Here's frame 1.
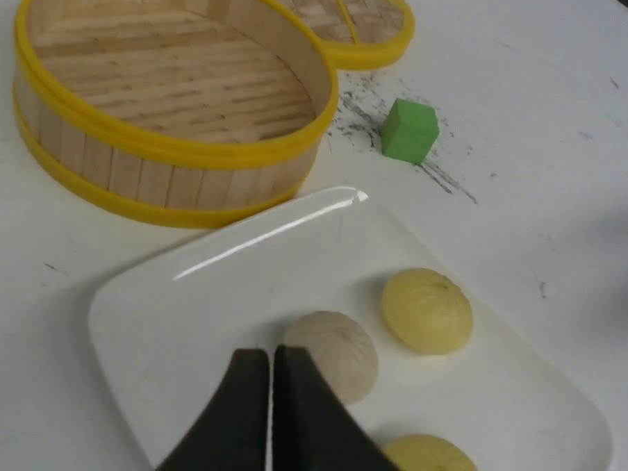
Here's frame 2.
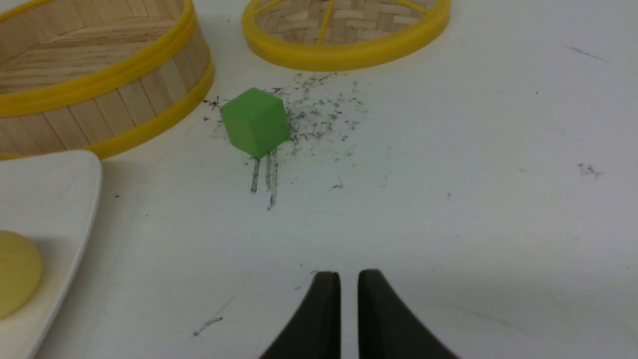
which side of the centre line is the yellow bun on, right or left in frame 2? left
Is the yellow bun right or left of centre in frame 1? right
